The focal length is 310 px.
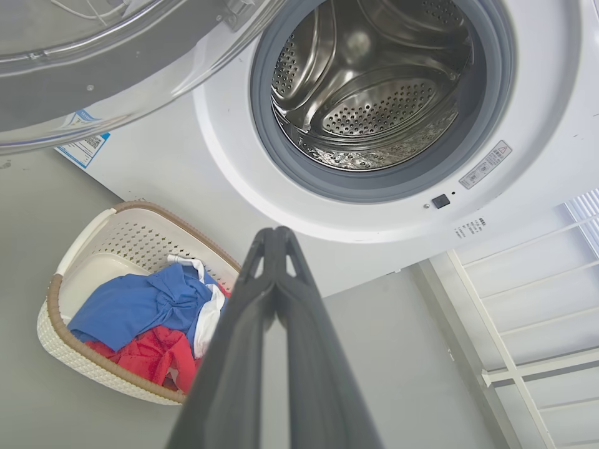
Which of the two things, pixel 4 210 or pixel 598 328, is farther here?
pixel 598 328

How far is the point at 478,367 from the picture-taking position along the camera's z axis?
1.798 metres

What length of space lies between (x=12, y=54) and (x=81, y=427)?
463 millimetres

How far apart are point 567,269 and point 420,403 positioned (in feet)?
3.713

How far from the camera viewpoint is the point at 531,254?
1.707 meters

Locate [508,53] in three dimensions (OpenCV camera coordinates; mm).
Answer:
(247, -203, 354)

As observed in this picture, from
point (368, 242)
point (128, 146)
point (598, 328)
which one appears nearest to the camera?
point (128, 146)

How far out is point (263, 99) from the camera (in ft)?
1.396

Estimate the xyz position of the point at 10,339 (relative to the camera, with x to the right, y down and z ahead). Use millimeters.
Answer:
(-385, 154, 380)

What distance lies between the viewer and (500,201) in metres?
0.475

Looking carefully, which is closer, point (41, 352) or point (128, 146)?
point (41, 352)

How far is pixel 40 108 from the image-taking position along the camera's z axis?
0.750 ft

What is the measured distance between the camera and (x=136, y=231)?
1.636 feet

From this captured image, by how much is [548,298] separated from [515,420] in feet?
2.406

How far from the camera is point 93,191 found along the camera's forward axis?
0.552m

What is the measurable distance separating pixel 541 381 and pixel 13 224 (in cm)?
229.3

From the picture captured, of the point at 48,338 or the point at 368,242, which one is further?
the point at 368,242

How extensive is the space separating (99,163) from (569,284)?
211.4cm

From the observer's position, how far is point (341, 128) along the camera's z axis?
834 mm

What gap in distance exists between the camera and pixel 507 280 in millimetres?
1777

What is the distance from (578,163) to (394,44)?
447 mm

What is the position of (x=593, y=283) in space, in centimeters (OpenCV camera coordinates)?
(148.7, 30.0, 154.0)

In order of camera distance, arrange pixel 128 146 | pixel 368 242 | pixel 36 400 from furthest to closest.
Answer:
pixel 368 242 → pixel 128 146 → pixel 36 400
